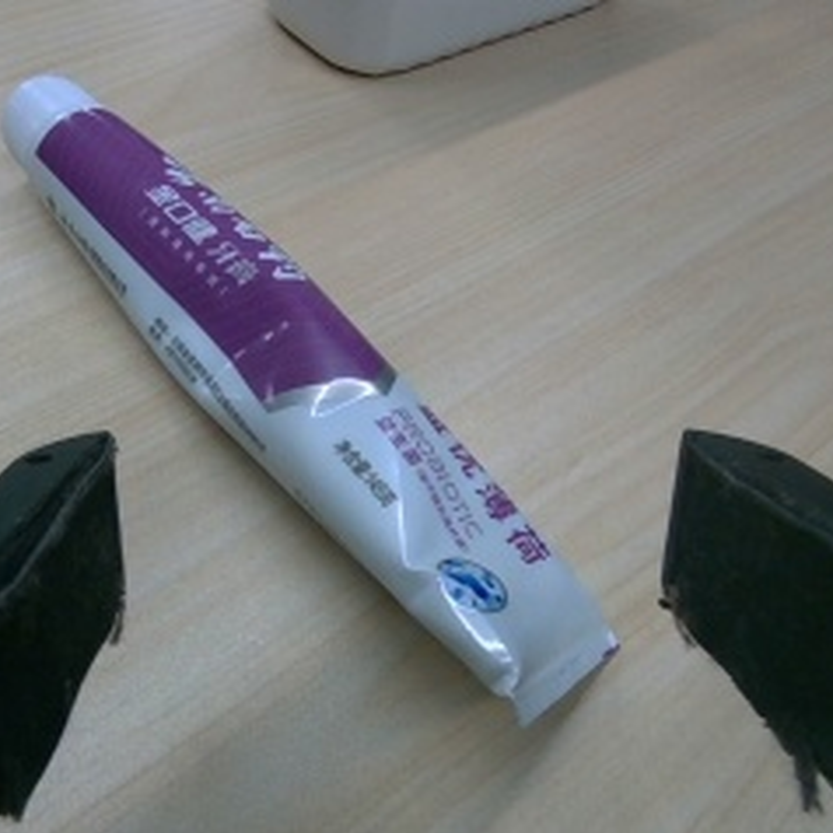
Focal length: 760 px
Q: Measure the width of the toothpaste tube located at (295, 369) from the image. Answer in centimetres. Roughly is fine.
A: 3 cm
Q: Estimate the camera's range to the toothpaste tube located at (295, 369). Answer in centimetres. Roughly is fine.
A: 15 cm
